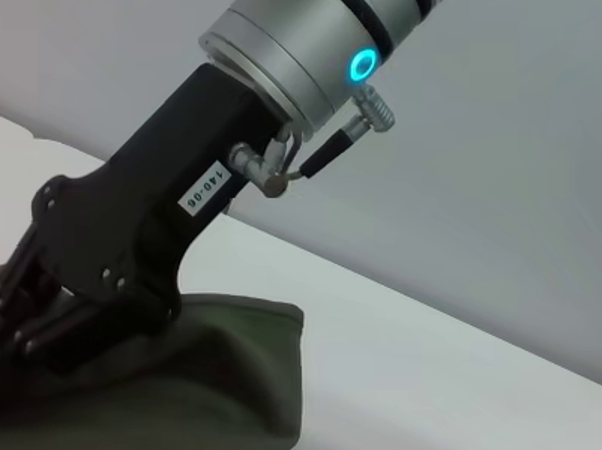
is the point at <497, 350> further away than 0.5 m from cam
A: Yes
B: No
A: Yes
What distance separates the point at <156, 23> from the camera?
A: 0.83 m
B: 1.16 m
A: 0.83 m
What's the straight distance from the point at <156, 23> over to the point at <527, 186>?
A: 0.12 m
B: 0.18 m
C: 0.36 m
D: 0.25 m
C: 0.36 m
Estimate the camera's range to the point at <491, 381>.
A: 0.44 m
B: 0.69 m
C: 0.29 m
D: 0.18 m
B: 0.69 m
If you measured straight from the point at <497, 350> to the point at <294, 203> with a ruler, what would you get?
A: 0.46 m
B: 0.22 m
B: 0.22 m
